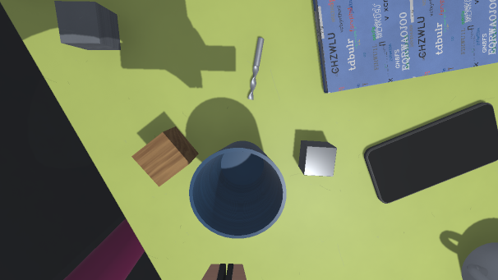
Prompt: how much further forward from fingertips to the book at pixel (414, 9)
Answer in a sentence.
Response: The gripper's remaining advance to be level with the book at pixel (414, 9) is 16.8 centimeters.

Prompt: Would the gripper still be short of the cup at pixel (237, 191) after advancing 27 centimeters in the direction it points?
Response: No

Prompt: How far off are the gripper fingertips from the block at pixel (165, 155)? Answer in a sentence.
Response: The Euclidean distance from the gripper fingertips to the block at pixel (165, 155) is 16.4 centimeters.

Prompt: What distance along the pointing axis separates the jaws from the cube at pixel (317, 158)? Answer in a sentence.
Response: Only counting the approach direction, the cube at pixel (317, 158) is forward of the fingertip plane by 15.4 centimeters.

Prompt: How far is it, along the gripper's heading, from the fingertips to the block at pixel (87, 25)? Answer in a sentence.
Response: The approach depth from the fingertips to the block at pixel (87, 25) is about 14.5 centimeters.

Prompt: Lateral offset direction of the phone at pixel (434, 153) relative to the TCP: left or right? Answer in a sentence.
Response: Relative to the gripper, the phone at pixel (434, 153) is on the right.

